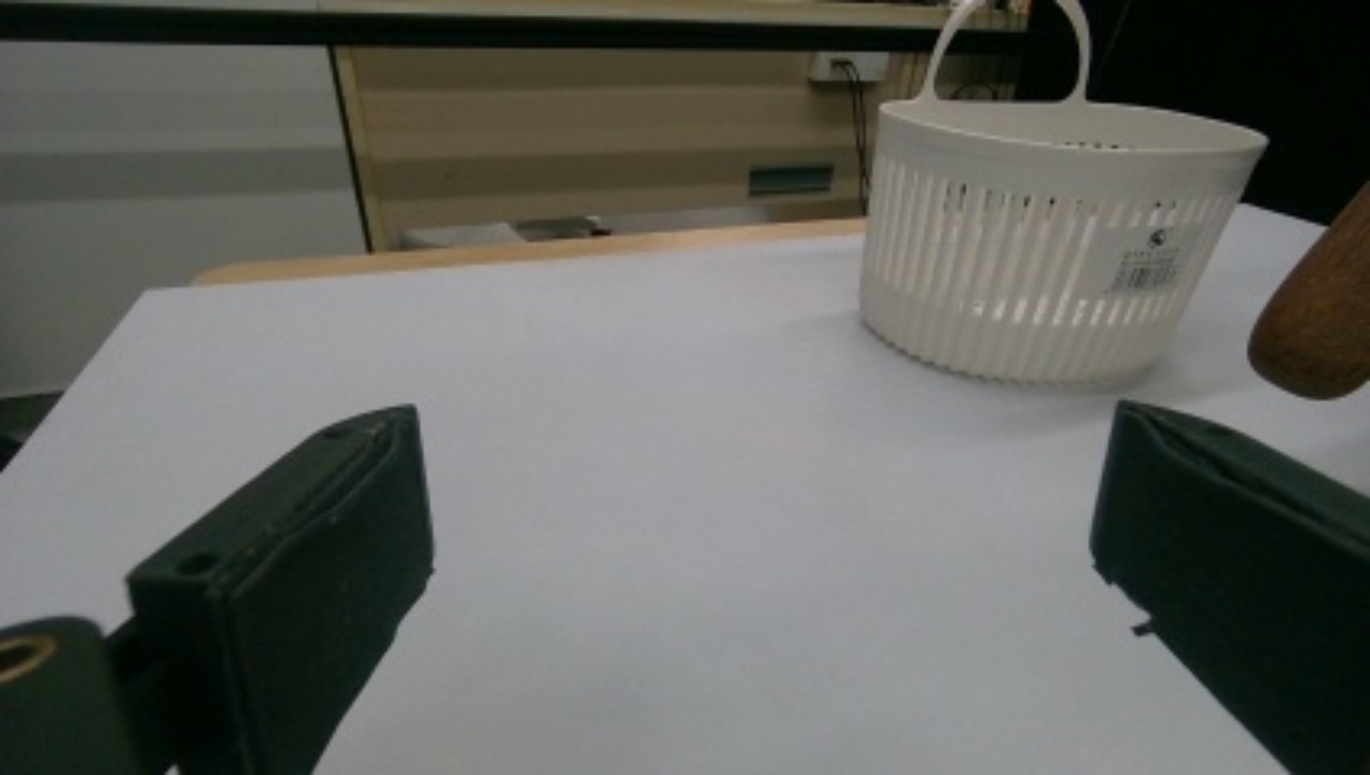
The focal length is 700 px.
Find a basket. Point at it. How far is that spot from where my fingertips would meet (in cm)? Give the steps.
Where the fingertips would meet: pixel (745, 434), depth ≈ 11.4 cm
Basket: pixel (1054, 205), depth ≈ 26.3 cm
Ahead = object depth − fingertip depth = 26.3 − 11.4 = 14.9 cm
Right of the fingertips ≈ 12.9 cm
Down from the fingertips ≈ -7.7 cm
Total distance = √(ahead² + right² + down²) = √(14.9² + 12.9² + (-7.7)²) = 21.2 cm
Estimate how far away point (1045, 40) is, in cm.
129.2
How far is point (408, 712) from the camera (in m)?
0.160
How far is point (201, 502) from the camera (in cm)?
21.9
